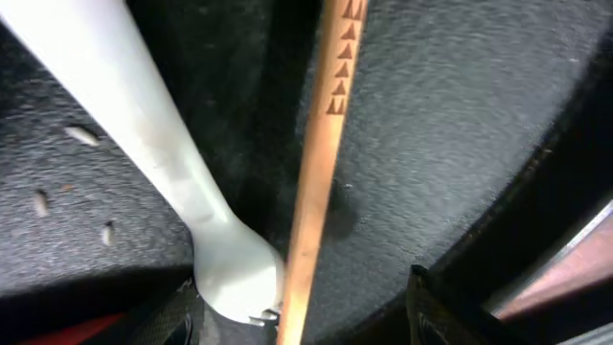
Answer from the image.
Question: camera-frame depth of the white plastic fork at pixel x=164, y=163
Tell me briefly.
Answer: About 0.070 m from the camera.

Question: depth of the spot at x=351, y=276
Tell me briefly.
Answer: About 0.119 m from the camera.

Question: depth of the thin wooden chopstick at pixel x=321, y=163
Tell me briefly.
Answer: About 0.071 m from the camera.

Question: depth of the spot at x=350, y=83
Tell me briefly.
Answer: About 0.064 m from the camera.

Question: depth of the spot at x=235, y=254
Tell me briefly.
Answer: About 0.086 m from the camera.

